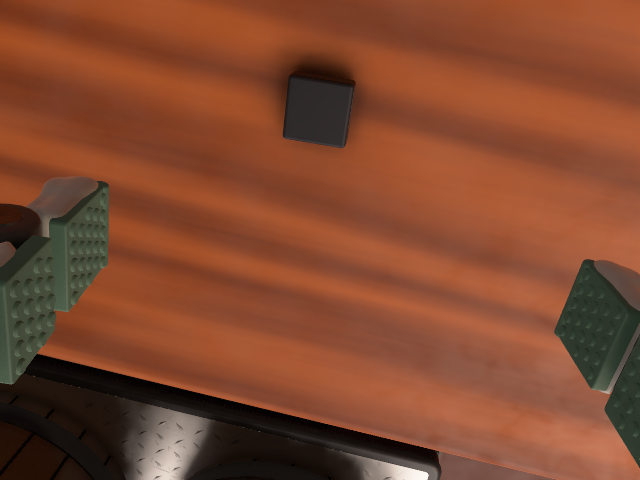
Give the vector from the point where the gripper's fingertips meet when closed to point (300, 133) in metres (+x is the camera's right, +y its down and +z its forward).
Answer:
(-0.016, -0.061, 0.165)

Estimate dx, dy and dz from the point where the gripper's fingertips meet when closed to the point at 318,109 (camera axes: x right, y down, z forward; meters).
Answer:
(-0.007, -0.072, 0.158)

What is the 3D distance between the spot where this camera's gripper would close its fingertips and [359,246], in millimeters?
204

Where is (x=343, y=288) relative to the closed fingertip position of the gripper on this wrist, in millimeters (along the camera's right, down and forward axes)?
(9, 25, 216)

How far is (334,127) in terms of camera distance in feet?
1.017

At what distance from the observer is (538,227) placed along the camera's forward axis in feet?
1.088

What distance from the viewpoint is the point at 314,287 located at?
36.8cm

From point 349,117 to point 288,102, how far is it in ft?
0.106

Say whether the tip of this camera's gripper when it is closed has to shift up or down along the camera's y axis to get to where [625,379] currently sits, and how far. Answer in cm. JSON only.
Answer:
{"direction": "down", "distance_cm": 2.4}

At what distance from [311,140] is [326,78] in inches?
1.28

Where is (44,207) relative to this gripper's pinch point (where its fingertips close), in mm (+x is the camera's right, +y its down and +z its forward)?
(-62, -12, -27)

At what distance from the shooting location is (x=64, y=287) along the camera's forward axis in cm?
12.7

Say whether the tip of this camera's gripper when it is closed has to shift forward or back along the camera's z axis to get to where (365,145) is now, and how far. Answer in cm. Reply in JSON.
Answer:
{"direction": "forward", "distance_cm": 17.7}

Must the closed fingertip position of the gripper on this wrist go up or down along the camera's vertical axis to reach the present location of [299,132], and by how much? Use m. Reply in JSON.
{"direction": "up", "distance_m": 0.061}

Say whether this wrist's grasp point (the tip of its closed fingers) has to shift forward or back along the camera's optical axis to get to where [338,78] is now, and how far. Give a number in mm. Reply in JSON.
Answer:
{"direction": "forward", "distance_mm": 159}

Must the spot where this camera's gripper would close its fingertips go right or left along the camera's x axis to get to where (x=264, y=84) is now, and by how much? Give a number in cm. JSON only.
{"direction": "left", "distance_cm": 3.6}

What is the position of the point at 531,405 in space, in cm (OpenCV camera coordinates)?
(13.5, 10.6, 38.2)

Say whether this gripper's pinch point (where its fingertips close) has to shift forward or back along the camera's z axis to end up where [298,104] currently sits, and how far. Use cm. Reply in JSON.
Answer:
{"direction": "forward", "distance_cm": 15.8}

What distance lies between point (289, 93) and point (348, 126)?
35 mm

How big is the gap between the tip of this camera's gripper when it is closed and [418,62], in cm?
18.7
